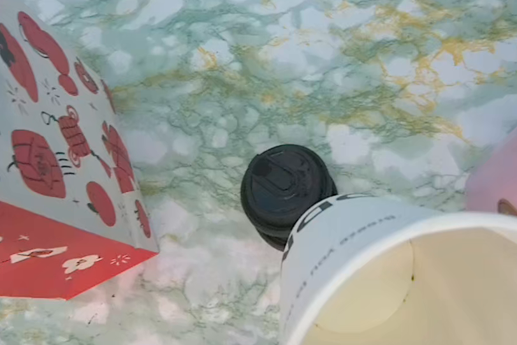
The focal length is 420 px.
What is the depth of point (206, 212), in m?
0.452
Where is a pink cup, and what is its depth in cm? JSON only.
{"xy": [507, 185], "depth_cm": 31.7}
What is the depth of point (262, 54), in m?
0.496
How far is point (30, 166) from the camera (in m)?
0.269
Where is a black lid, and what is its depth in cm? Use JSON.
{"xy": [286, 180], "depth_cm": 40.0}
